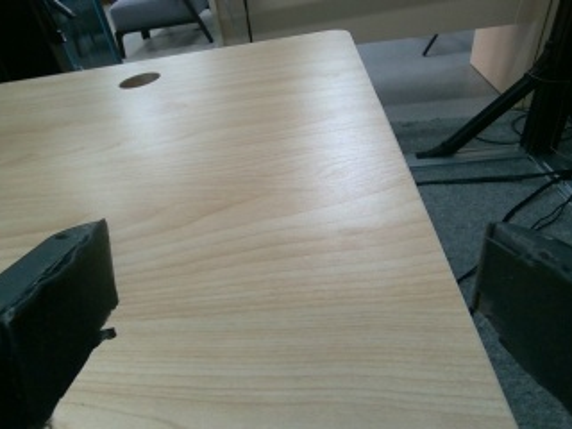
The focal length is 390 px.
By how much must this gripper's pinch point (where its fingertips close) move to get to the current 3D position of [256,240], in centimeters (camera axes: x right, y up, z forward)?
(-1.7, -0.7, 8.9)

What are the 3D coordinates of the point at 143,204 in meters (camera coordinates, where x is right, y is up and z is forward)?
(-0.090, 0.006, 0.241)

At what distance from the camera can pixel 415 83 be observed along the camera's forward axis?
191.0 cm

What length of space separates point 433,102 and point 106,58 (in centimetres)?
155.8

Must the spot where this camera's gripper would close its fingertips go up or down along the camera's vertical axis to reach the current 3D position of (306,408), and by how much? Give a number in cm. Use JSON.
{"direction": "down", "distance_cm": 6.0}

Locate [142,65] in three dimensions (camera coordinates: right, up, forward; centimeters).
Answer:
(-19.0, 19.7, 49.8)

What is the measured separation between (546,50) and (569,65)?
0.254 ft

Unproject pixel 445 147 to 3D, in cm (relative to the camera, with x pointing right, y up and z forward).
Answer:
(54.5, 23.0, 136.5)

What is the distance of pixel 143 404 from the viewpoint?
0.457 ft

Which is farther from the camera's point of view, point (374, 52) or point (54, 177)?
point (374, 52)

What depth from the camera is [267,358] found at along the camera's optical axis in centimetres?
14.9

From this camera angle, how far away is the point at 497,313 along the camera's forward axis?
84 millimetres

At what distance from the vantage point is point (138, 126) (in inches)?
13.42

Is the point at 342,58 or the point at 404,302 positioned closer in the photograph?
the point at 404,302

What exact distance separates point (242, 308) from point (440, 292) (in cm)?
8.4

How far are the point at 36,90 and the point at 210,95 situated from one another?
272mm

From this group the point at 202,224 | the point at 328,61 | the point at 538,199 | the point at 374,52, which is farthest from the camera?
the point at 374,52

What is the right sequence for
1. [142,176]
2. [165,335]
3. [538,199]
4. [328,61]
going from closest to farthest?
[165,335] → [142,176] → [328,61] → [538,199]

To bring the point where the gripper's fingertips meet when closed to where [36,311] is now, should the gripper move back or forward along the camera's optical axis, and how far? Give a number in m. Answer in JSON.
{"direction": "back", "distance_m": 0.053}

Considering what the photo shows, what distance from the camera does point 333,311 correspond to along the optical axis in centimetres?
16.3

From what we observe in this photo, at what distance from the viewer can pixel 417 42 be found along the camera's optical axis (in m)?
2.381

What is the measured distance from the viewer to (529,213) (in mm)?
1123

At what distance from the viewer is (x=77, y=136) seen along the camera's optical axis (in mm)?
343

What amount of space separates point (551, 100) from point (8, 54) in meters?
1.764

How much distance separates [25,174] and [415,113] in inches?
63.49

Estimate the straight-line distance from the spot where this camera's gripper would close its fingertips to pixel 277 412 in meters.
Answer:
0.065

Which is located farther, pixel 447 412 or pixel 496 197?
pixel 496 197
